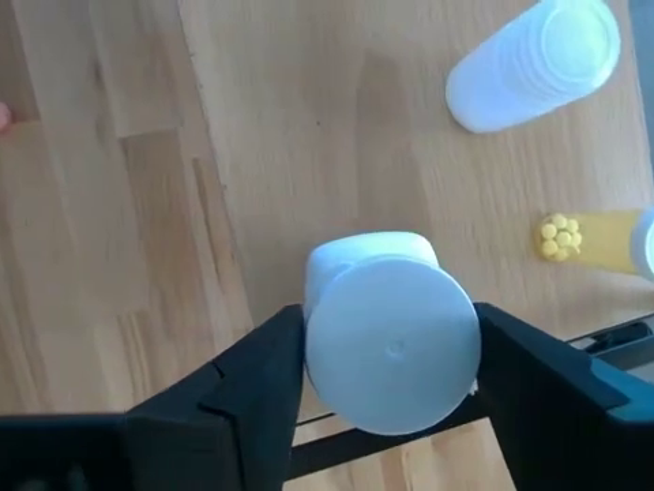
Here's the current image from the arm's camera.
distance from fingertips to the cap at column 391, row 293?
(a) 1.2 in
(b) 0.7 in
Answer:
(b) 0.7 in
